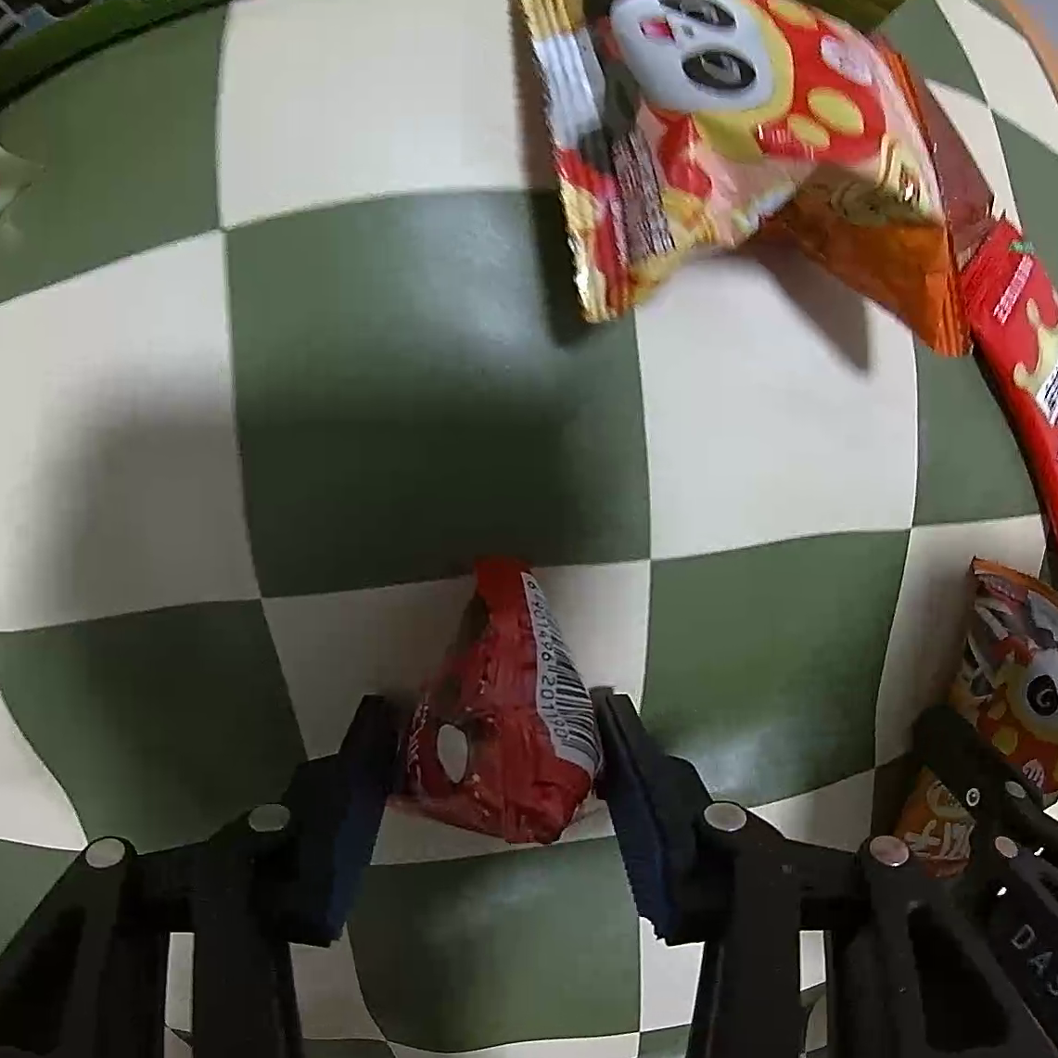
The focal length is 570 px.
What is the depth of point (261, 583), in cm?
9.9
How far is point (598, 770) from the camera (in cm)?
9.6
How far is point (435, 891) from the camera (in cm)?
12.2
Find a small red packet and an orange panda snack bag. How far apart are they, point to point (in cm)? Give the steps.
Small red packet: pixel (501, 740), depth ≈ 8.6 cm
Orange panda snack bag: pixel (697, 91), depth ≈ 5.3 cm
Gap across the image ≈ 9.4 cm
Depth gap = 8.6 − 5.3 = 3.3 cm
Total distance = √(gap across the image² + depth gap²) = √(9.4² + 3.3²) = 10.0 cm
